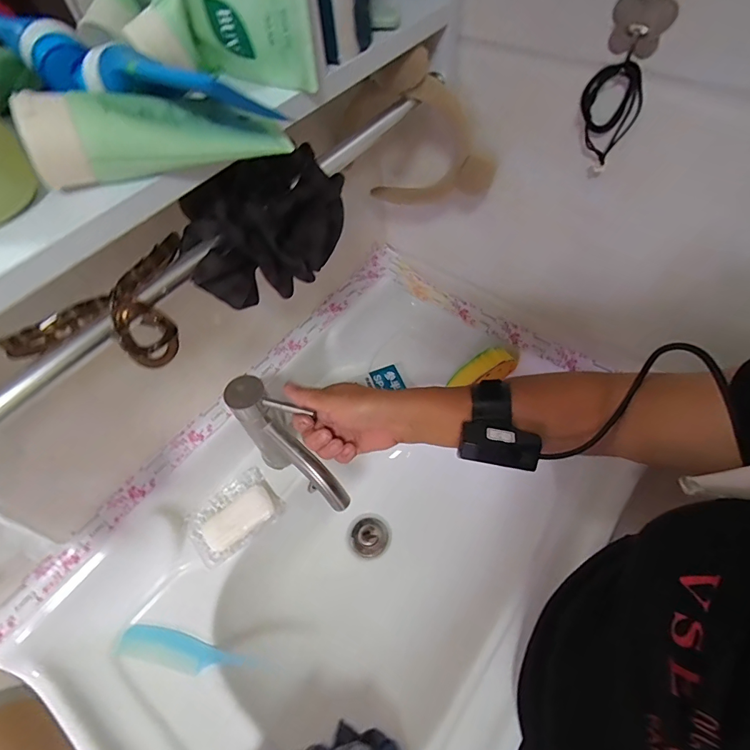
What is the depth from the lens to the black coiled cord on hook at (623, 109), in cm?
36.4
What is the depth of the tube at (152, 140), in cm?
24.0
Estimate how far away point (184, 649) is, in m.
0.474
